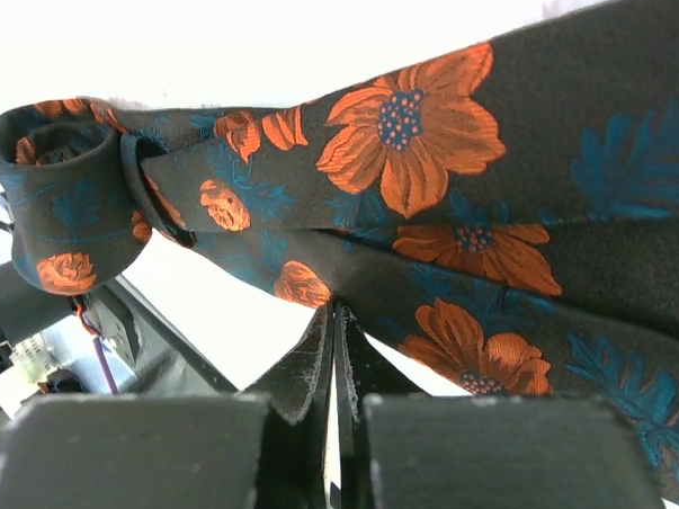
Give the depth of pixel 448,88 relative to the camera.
83 millimetres

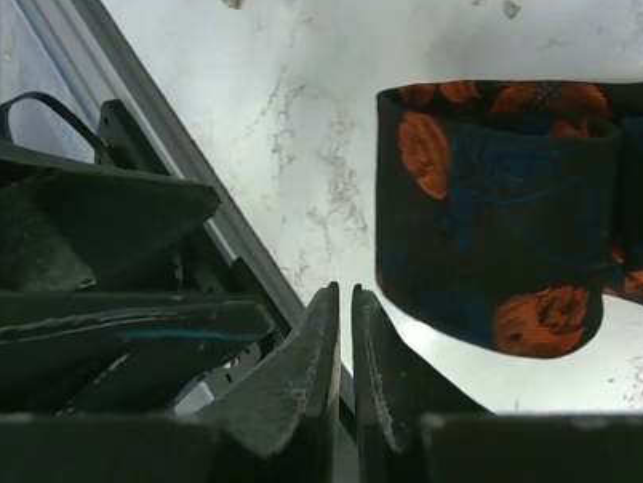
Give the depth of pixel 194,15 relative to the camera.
316 millimetres

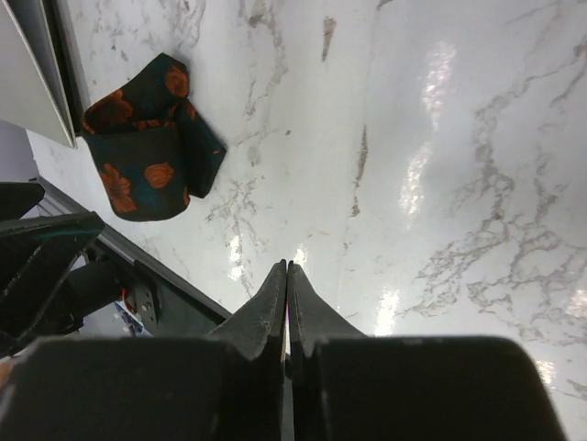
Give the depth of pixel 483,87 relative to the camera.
147 millimetres

